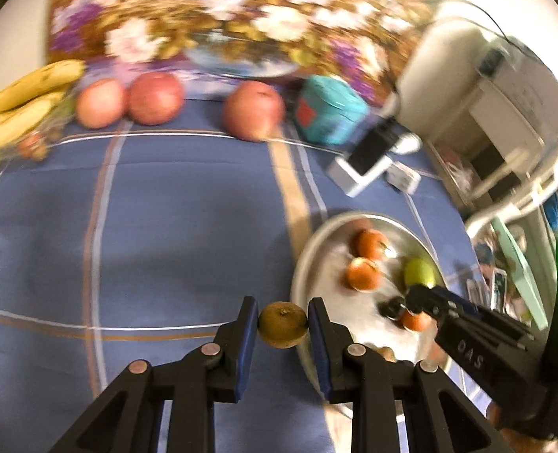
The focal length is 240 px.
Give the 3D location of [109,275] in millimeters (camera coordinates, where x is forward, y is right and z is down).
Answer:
(171, -148, 40)

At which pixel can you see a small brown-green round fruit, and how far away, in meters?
[283, 324], 0.112 meters

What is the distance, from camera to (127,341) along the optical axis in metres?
0.15

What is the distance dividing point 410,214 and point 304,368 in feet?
0.99

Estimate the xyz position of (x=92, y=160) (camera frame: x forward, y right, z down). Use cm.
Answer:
(21.2, -21.5, -8.0)

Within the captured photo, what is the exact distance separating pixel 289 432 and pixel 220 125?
1.181 ft

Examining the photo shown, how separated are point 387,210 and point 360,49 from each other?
26.7cm

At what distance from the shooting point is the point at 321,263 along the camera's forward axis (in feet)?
0.80

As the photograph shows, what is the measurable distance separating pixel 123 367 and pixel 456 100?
2.690ft

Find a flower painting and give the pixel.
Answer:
(216,14)

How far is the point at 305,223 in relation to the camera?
26.0 cm

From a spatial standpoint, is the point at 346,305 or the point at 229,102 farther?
the point at 229,102

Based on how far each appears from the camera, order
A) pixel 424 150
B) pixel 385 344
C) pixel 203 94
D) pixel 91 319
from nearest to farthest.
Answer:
pixel 91 319
pixel 385 344
pixel 203 94
pixel 424 150

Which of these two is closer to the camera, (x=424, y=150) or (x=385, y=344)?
(x=385, y=344)

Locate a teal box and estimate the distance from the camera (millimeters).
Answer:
(331, 109), 290 millimeters

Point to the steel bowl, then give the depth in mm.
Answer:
(307, 254), 212 mm

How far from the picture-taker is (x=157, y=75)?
0.764 feet

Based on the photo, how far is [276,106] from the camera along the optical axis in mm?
274

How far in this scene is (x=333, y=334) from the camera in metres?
0.09

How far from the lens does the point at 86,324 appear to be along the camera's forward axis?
14.3 centimetres

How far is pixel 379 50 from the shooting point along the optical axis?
0.30m
